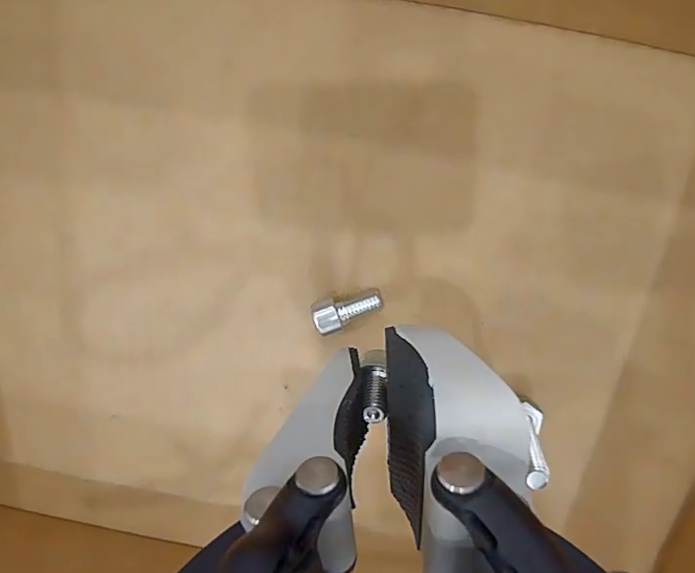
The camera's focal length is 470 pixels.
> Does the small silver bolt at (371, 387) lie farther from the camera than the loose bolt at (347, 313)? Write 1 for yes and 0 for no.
0
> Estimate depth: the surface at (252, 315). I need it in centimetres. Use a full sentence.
The depth of the surface at (252, 315) is 16.4 cm.
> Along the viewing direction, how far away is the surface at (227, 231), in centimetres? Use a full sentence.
The depth of the surface at (227, 231) is 15.9 cm.
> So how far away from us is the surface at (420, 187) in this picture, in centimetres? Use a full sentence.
The distance from the camera to the surface at (420, 187) is 14.4 cm.
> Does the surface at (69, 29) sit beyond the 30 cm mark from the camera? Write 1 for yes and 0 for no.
0
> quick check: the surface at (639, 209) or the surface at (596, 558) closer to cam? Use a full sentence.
Of the surface at (596, 558) and the surface at (639, 209), the one nearer the lens is the surface at (639, 209).
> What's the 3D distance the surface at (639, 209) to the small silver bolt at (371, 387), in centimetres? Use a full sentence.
The distance of the surface at (639, 209) from the small silver bolt at (371, 387) is about 9.4 cm.
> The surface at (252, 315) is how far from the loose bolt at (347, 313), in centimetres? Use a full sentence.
The 3D distance between the loose bolt at (347, 313) and the surface at (252, 315) comes to 3.5 cm.
